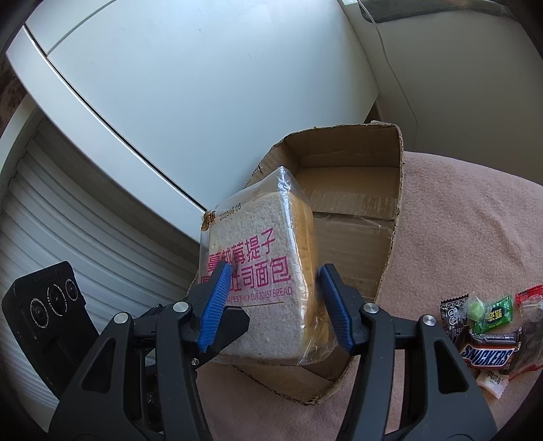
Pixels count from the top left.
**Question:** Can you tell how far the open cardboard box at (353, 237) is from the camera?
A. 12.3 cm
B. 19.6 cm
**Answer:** B

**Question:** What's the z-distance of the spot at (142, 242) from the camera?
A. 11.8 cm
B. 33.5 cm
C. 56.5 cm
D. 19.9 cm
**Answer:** B

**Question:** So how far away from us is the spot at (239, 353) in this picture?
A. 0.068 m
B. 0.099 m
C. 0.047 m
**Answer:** B

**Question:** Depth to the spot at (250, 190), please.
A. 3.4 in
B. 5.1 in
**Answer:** B

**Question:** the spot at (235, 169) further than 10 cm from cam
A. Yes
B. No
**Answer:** A

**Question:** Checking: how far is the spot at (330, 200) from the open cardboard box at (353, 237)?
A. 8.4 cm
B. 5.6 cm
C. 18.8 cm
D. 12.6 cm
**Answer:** B

